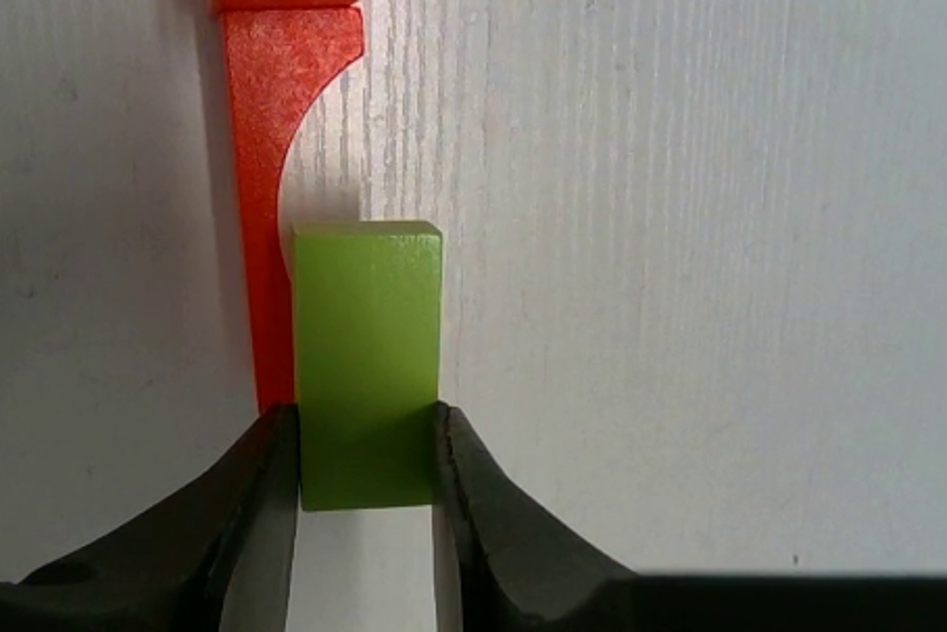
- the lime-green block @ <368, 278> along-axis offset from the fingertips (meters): 0.012
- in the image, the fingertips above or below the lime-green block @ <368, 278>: below
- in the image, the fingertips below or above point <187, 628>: above
